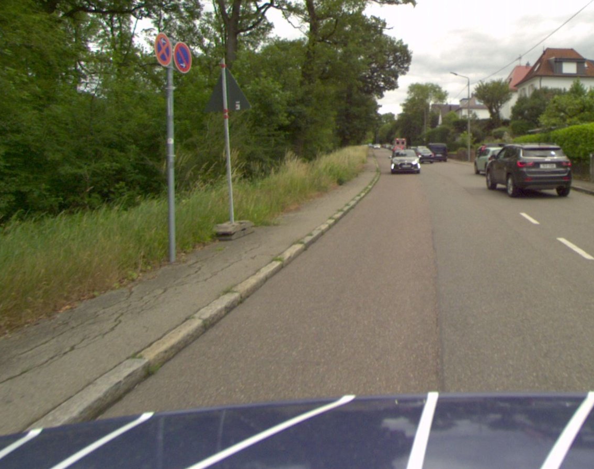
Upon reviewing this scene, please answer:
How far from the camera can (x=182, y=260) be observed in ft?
25.1

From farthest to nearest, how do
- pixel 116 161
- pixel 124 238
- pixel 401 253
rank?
pixel 116 161 → pixel 401 253 → pixel 124 238

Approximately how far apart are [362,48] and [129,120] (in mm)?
15122

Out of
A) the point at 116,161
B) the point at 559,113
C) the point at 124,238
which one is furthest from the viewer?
the point at 559,113

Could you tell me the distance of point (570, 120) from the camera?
20.3 meters

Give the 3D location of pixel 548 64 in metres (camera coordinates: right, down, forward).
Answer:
(29.16, -19.59, 48.62)

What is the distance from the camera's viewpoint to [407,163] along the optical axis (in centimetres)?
2645

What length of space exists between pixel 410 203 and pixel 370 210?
1.55 metres

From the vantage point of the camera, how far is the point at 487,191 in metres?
15.6

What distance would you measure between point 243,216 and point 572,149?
51.7ft

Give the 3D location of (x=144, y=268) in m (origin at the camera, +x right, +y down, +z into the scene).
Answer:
(-1.73, 0.36, 6.75)

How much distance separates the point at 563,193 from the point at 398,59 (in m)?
53.1

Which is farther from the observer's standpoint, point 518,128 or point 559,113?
point 518,128

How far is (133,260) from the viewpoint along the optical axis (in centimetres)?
657

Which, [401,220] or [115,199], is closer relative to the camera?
[401,220]

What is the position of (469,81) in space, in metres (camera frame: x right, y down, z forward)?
(15.65, -13.86, 40.23)

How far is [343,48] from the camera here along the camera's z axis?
1131 inches

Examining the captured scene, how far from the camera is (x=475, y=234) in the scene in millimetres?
8711

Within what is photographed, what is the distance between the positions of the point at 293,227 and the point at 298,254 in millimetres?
2422

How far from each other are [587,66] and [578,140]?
133ft

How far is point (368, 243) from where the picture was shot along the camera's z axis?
8581mm

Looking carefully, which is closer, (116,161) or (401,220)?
(401,220)

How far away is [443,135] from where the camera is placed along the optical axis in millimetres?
60267
